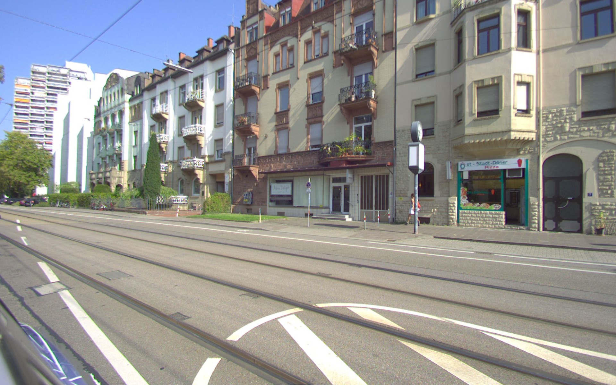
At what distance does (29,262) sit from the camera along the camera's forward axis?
23.0 ft

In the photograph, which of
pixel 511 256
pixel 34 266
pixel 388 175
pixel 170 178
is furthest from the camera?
pixel 170 178

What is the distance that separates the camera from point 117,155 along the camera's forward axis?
1869 inches

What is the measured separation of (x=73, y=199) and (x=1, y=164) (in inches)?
1555

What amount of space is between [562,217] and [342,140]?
12934 millimetres

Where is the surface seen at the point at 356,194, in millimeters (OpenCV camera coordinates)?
(3613, 218, 21735)

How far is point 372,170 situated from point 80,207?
129 ft

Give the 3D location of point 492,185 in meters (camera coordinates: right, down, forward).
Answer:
(11.61, -0.34, 19.65)

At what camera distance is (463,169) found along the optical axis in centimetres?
1721

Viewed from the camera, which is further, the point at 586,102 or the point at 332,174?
the point at 332,174

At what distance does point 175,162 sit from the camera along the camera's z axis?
3775 centimetres

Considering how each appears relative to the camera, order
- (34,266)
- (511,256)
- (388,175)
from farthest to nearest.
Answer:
(388,175)
(511,256)
(34,266)

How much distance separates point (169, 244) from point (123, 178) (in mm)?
42148

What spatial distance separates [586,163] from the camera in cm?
1424

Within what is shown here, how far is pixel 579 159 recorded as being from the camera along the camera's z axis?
14.6 metres

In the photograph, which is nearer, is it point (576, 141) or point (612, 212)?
point (612, 212)

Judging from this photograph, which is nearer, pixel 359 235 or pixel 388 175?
pixel 359 235

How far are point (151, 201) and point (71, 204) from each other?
22.8 meters

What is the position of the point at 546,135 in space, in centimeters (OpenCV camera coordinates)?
(1150, -256, 1516)

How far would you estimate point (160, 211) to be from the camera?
29.7 metres

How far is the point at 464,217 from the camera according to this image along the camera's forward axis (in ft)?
56.5

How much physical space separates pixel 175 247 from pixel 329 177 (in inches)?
613

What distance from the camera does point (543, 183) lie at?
15.3 meters
